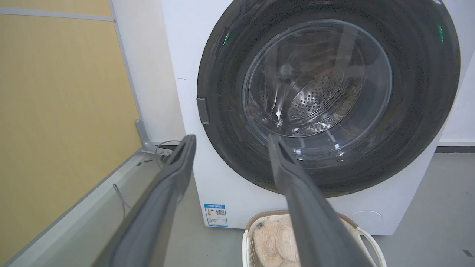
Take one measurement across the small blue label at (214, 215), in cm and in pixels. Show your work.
Real span: about 6.9 cm
Endpoints: (206, 216), (226, 214)
Span in the image = sqrt((226 - 206)^2 + (216 - 214)^2) = 20 px
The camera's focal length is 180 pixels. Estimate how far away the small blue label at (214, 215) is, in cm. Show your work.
Distance from the camera = focal length * real span / span in the image = 180 * 6.9 / 20 = 62.1 cm
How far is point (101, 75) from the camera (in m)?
0.822
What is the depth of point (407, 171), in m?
0.439
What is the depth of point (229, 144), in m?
0.442
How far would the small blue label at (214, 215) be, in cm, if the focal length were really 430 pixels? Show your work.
Distance from the camera = focal length * real span / span in the image = 430 * 6.9 / 20 = 148.3 cm
